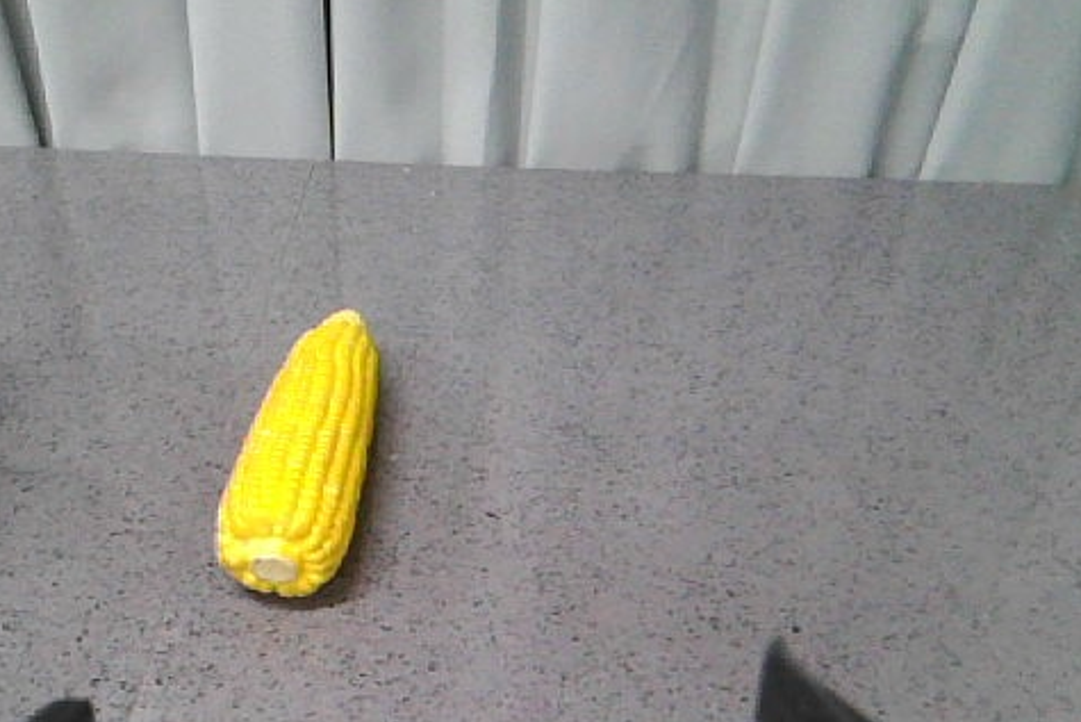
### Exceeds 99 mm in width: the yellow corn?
no

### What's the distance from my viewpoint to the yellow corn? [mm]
407 mm

